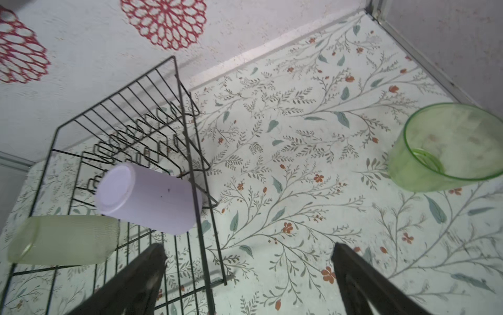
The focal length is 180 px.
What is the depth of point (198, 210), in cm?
20.5
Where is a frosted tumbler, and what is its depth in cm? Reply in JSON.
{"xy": [53, 240], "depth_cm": 26.7}
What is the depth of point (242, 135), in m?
0.38
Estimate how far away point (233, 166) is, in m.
0.35
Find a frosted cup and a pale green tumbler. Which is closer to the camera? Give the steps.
Frosted cup: pixel (140, 196), depth ≈ 21.0 cm
Pale green tumbler: pixel (446, 153), depth ≈ 24.6 cm
Comparison: 21.0 < 24.6
Closer: frosted cup
